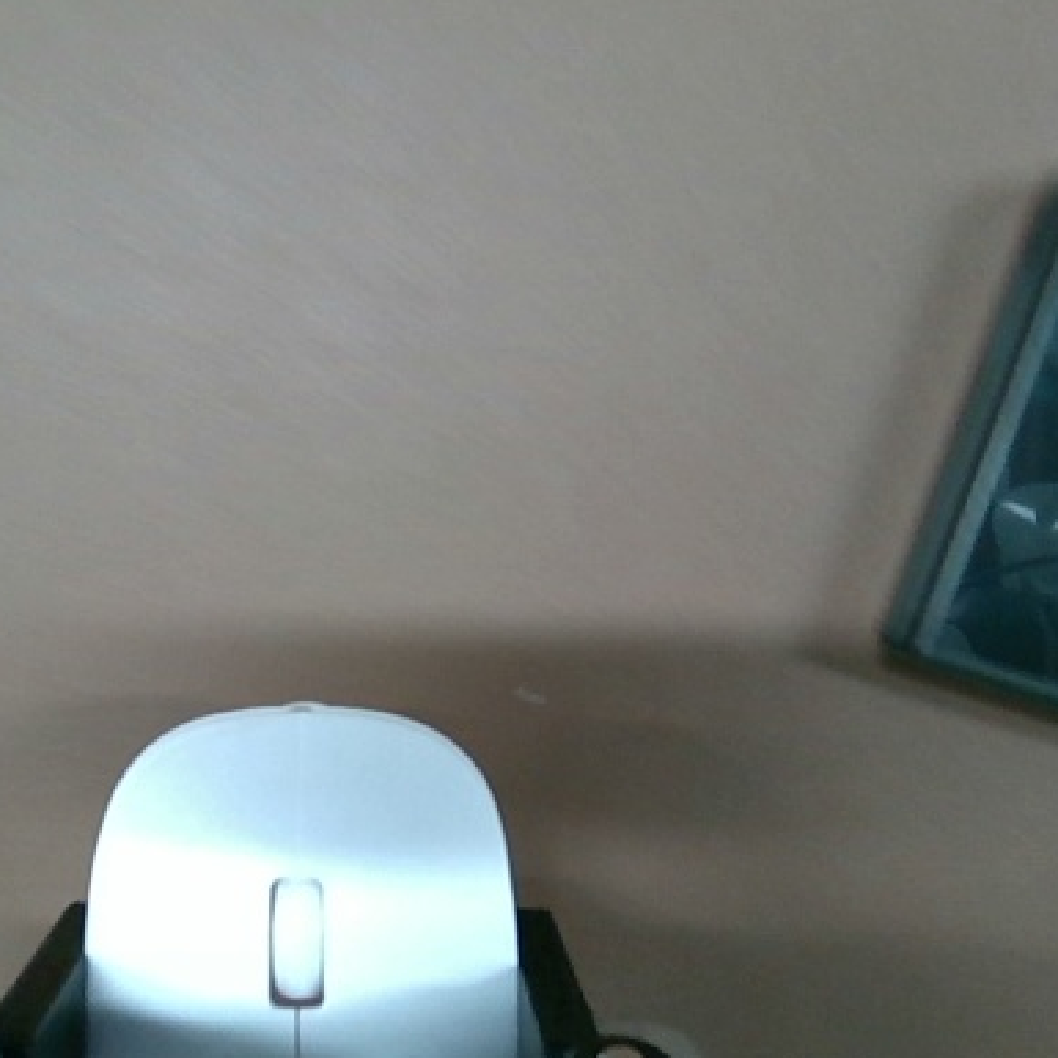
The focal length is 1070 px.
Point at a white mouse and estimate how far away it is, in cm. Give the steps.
Pixel: (300, 932)
Edges: (86, 954), (515, 954)
Size in the image = 515 - 86 = 429 px
True size ≈ 5.5 cm
Depth = focal length · true size / size in the image = 1070 · 5.5 / 429 = 13.7 cm
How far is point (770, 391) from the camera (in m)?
0.18
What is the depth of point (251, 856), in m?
0.14
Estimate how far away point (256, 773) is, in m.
0.14
